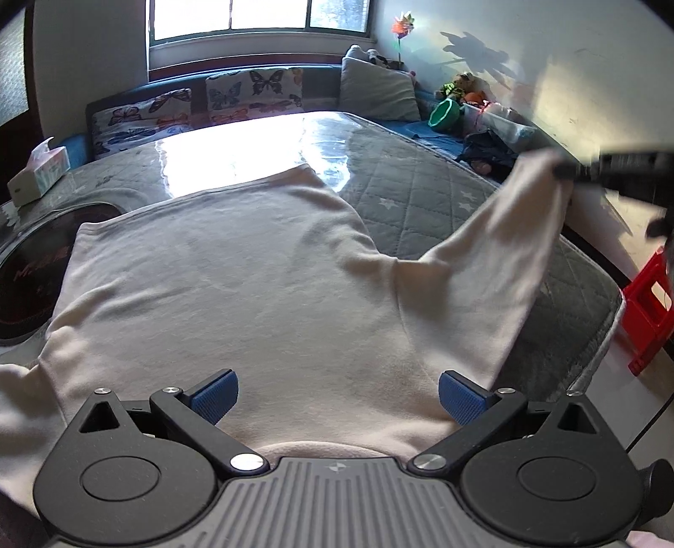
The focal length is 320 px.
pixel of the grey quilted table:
413,198
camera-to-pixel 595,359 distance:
19.8 cm
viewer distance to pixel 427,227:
30.9 cm
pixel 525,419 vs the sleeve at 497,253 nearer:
Pixel 525,419
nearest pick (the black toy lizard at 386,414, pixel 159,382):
Can't see any black toy lizard
